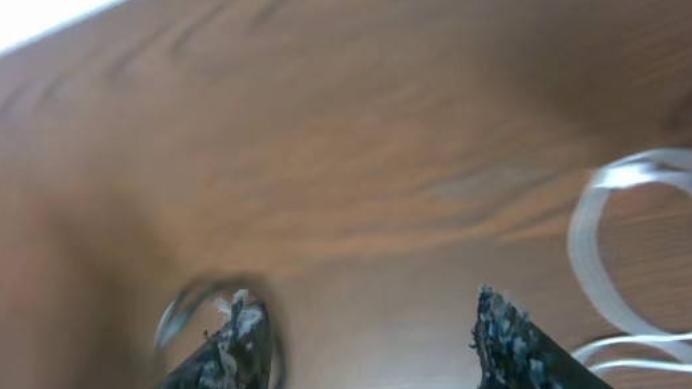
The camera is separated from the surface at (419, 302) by 32 centimetres.
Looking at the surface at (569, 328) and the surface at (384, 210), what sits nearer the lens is the surface at (569, 328).
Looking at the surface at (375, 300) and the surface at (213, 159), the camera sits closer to the surface at (375, 300).
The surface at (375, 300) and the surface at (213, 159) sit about 21 centimetres from each other.
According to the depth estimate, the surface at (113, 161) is 47 centimetres from the camera.
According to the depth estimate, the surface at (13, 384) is 46 centimetres from the camera.
